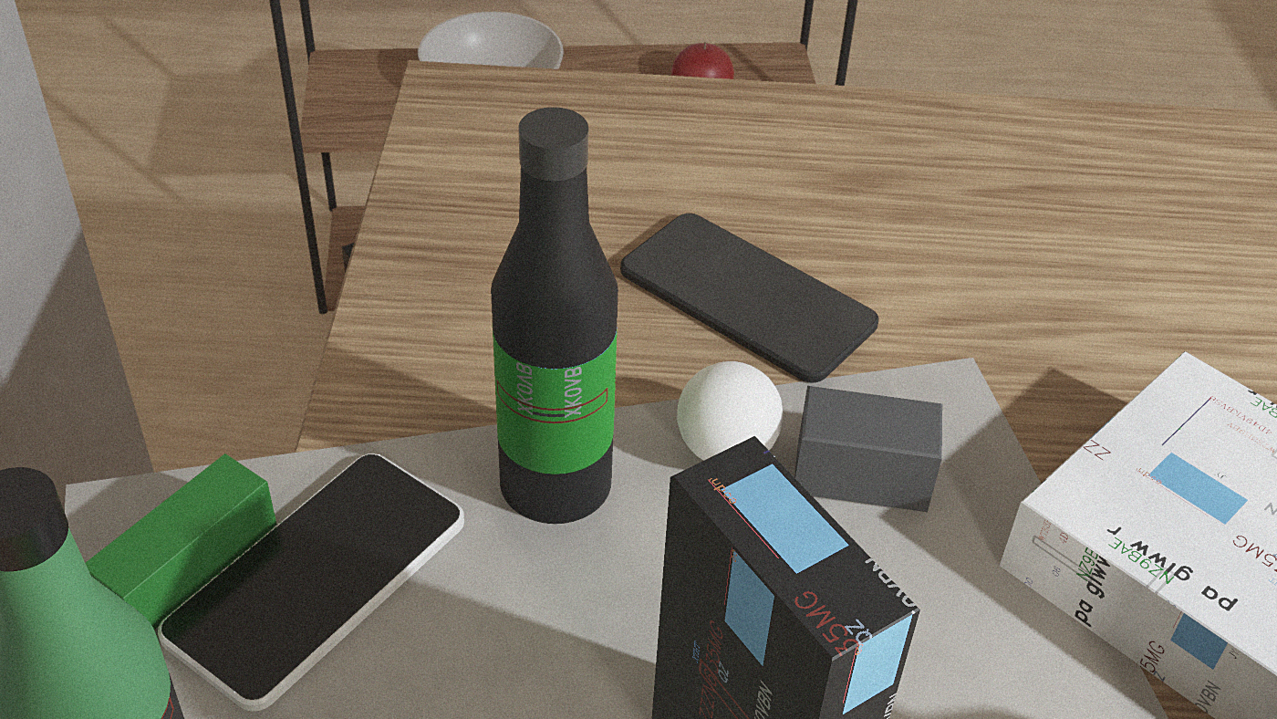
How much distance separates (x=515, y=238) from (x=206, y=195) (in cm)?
156.3

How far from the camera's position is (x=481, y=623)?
0.732 meters

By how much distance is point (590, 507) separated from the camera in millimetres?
779

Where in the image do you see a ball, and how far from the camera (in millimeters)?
(728,409), 770 millimeters

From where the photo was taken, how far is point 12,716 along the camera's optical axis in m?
0.527

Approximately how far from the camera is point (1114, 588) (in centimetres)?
71.3

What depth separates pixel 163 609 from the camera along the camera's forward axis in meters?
0.721

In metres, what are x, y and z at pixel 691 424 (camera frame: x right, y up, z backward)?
(0.028, -0.034, -0.780)

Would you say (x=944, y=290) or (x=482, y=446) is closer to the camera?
(x=482, y=446)

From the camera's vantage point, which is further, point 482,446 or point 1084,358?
point 1084,358

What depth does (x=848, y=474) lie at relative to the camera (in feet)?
2.556

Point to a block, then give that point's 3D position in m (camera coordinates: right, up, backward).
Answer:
(186,539), at (-0.217, -0.087, -0.716)

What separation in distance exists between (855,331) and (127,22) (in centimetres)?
190.3

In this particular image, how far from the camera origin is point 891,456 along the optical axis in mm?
764

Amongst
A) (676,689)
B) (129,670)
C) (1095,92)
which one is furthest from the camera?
(1095,92)

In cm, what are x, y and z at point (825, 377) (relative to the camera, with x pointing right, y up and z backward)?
(10.8, -1.0, -85.8)

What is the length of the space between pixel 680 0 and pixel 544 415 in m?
1.929

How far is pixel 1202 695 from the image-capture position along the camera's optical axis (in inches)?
27.77

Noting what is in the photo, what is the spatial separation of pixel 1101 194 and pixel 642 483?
1.320 ft
